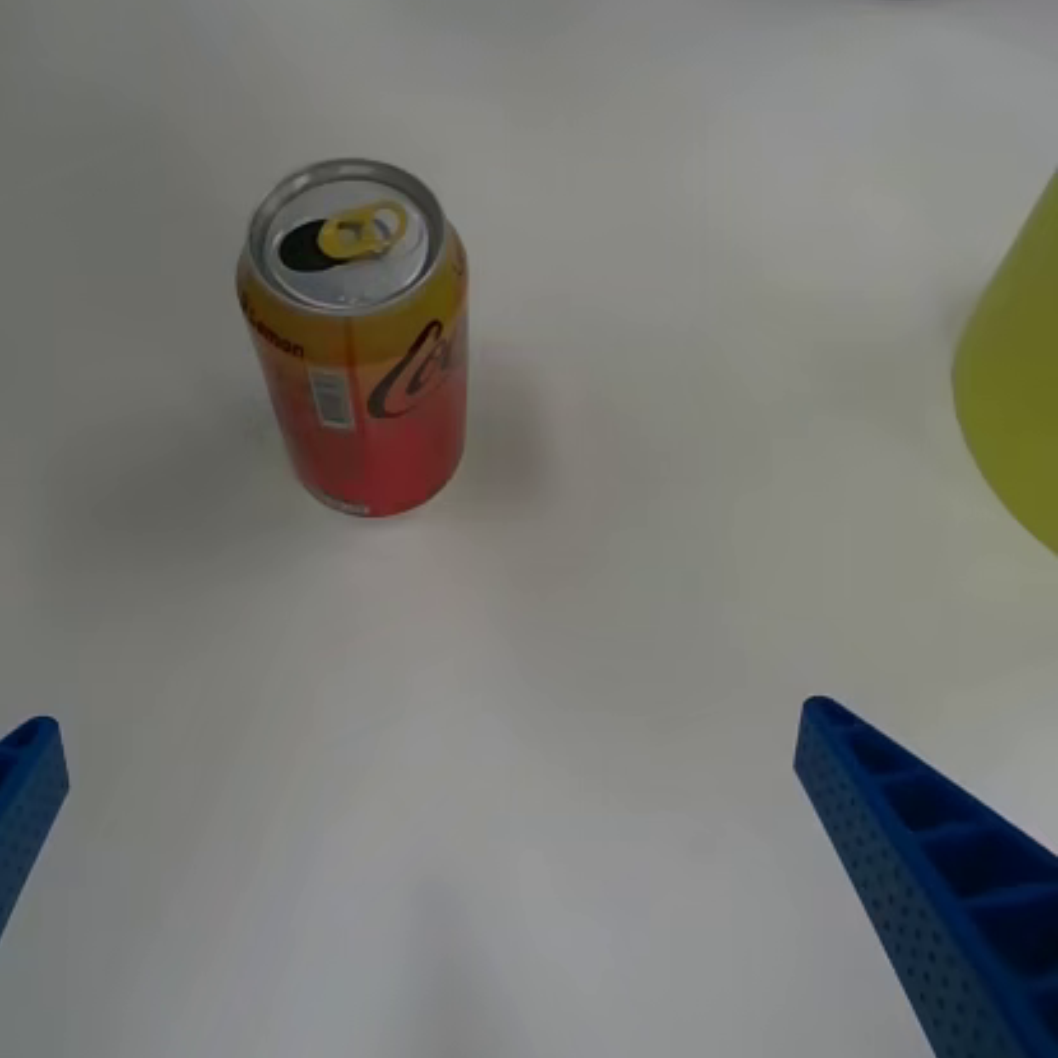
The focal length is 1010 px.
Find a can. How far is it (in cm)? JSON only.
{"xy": [358, 340], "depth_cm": 26.9}
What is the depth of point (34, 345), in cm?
39.8
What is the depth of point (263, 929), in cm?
29.9
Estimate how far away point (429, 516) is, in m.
0.367
